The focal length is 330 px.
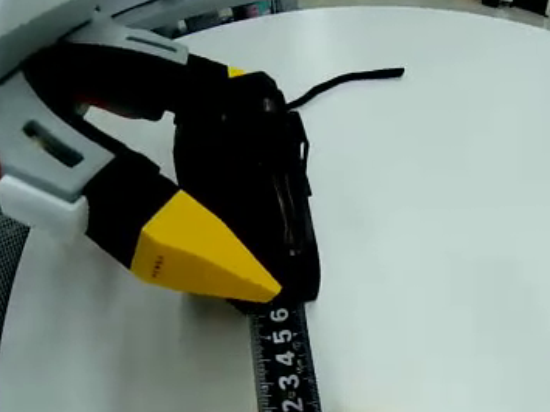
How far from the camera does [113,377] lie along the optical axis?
0.441 ft

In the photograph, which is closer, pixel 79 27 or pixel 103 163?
pixel 103 163

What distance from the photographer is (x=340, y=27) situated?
367 mm

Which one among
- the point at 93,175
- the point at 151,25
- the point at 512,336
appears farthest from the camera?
the point at 151,25

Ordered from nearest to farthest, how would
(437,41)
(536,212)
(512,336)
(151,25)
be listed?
(512,336) → (536,212) → (437,41) → (151,25)

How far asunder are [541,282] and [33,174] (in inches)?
8.66

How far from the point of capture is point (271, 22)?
1.340 ft

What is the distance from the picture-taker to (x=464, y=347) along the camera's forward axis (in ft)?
0.384

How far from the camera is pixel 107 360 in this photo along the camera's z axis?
0.462 ft

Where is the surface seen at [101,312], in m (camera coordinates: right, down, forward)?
(-0.100, 0.055, 0.160)

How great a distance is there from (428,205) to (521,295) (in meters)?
0.072

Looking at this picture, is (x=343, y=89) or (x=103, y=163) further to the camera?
(x=343, y=89)

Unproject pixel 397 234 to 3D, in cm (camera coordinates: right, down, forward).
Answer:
(6.3, 1.4, 16.1)

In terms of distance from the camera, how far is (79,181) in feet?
0.267

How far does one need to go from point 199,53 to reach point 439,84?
0.904 ft

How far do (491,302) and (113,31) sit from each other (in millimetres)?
226

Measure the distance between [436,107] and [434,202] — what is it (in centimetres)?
10.4

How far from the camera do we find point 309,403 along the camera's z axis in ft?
0.327

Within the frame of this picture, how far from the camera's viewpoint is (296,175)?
4.36 inches

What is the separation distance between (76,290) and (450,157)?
253 millimetres

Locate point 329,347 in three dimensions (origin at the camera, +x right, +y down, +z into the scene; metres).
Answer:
(0.023, 0.060, 0.129)

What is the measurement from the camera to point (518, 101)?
234mm

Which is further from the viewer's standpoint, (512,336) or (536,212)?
(536,212)
